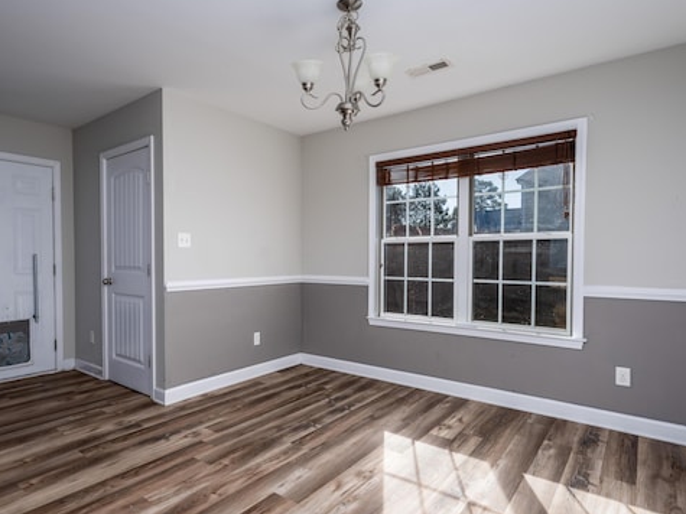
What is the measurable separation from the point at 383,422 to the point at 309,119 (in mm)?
2819

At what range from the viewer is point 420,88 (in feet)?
11.4

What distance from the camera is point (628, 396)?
3.05 m

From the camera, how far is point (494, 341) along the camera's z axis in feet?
11.6

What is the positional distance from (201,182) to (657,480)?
364cm

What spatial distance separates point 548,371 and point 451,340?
2.45 feet

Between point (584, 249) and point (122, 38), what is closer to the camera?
point (122, 38)

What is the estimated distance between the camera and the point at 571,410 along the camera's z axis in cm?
323

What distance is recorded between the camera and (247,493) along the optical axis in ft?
6.84

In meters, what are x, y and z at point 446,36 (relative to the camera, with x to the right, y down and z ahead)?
(0.62, -1.35, 2.72)

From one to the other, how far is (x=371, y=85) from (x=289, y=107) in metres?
0.81

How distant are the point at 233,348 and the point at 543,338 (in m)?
2.60

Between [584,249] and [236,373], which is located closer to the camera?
[584,249]

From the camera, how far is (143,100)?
3.49 metres

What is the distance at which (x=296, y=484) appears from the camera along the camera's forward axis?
2.19m

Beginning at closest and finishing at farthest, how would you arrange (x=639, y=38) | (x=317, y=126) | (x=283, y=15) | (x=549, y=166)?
(x=283, y=15) < (x=639, y=38) < (x=549, y=166) < (x=317, y=126)

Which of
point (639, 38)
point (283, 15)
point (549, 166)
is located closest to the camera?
point (283, 15)

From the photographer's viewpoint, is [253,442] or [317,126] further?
[317,126]

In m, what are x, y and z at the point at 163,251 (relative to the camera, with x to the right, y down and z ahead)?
(-1.46, -0.04, 3.31)

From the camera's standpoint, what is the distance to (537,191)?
344cm

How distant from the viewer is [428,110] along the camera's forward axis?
3.89 metres

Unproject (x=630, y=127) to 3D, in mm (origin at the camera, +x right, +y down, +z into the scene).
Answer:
(1892, -856, 3072)

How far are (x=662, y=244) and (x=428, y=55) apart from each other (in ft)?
6.41
